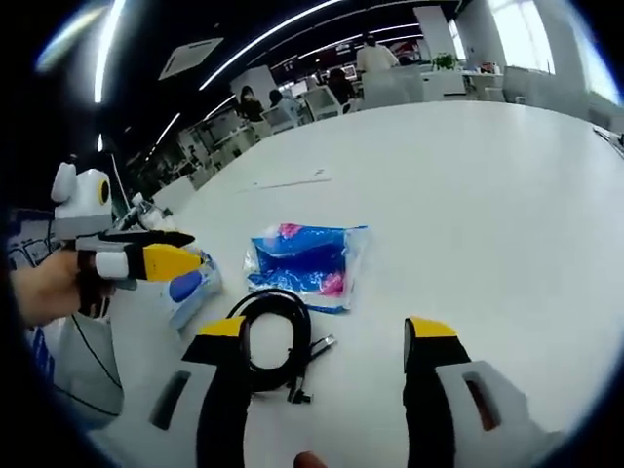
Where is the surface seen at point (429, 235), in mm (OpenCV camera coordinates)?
(114, 7, 199)

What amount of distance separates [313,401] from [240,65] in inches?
239.76

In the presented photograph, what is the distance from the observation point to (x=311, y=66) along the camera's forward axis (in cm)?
258.5

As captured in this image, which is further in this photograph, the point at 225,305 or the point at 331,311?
the point at 225,305

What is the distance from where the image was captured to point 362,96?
7.998 ft

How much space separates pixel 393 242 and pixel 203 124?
5.688 metres

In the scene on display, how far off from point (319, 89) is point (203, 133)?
12.150 ft

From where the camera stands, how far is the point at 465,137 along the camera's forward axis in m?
0.326

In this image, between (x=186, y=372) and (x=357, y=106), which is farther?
(x=357, y=106)

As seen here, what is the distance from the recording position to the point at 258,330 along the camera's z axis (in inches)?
7.44

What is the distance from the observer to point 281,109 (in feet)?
8.495

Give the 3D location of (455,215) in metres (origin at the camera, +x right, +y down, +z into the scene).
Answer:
(0.154, -0.015, 0.203)

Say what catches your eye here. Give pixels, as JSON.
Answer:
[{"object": "coiled black cable", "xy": [275, 341]}]

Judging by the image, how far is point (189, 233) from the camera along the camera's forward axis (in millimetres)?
472

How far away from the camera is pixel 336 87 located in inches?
86.38

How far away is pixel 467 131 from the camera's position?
1.139 ft

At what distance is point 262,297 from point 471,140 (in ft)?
1.510

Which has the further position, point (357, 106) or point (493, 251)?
point (357, 106)
